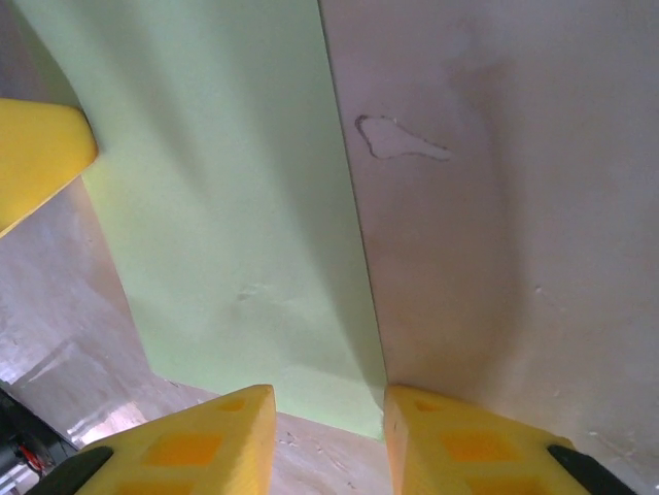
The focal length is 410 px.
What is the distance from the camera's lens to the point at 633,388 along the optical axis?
6.1cm

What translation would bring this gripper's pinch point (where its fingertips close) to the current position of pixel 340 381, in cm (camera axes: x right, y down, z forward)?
(0.2, -0.4, 0.6)

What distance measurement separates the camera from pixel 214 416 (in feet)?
0.244

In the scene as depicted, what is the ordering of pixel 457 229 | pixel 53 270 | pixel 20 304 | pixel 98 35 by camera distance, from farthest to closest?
pixel 20 304 → pixel 53 270 → pixel 98 35 → pixel 457 229

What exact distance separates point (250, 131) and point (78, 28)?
0.192 ft

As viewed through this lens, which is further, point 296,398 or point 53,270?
point 53,270

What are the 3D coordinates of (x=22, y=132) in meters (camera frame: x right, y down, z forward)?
(-0.074, -0.029, 0.096)

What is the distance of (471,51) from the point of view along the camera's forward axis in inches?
2.17

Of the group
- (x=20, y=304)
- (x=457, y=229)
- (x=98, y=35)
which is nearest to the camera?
(x=457, y=229)

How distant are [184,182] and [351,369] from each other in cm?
6.2

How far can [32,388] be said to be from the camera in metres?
0.305

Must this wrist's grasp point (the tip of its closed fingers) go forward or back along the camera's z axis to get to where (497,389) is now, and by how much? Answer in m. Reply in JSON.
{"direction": "back", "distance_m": 0.018}

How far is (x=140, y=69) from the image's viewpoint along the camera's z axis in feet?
0.306

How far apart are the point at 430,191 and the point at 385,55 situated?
0.022 meters

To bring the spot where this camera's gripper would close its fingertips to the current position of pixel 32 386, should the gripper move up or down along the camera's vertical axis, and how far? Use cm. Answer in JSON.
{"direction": "down", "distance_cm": 6.6}

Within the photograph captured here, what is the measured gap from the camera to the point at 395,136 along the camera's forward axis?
0.217 feet

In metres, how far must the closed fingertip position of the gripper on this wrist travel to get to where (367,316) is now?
0.024

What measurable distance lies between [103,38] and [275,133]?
0.054 m

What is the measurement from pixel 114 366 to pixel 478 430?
0.561 feet

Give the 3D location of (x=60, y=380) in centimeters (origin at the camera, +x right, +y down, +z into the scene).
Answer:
(-16.8, 8.0, 25.0)

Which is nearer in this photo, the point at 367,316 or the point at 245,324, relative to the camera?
the point at 367,316

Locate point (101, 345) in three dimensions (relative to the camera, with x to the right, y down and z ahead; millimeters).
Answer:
(-104, 43, 183)

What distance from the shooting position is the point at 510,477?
58mm

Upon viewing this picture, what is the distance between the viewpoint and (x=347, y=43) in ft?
0.210

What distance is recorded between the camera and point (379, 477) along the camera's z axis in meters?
0.107

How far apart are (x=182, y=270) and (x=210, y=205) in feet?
0.094

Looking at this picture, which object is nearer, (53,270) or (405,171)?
(405,171)
